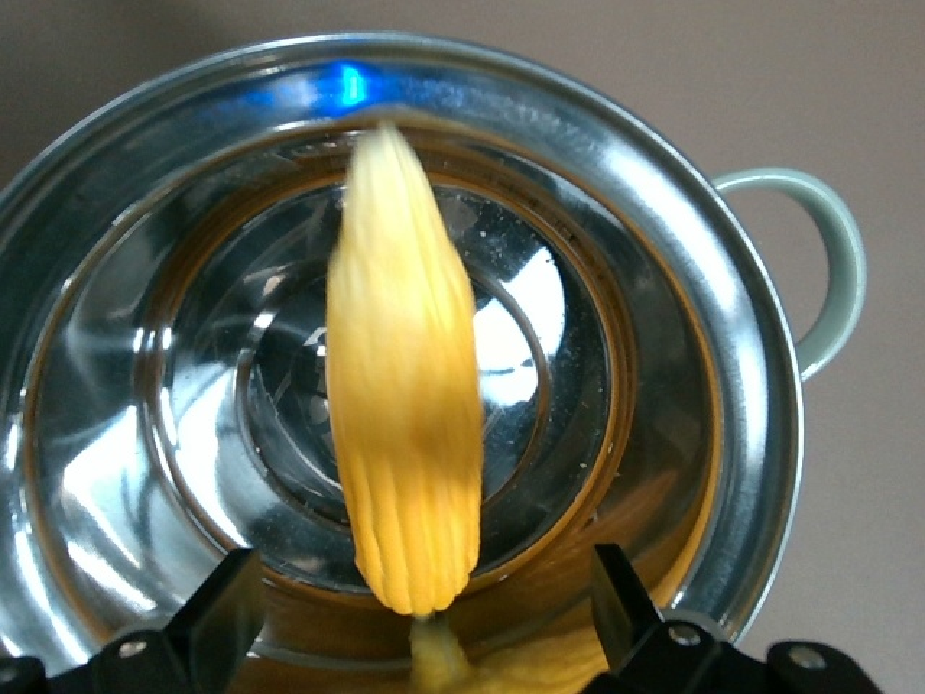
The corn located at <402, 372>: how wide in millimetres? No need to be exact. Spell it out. forty-two millimetres
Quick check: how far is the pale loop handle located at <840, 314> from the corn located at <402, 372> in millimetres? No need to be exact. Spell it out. one hundred thirty-one millimetres
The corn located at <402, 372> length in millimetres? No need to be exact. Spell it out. one hundred forty-eight millimetres
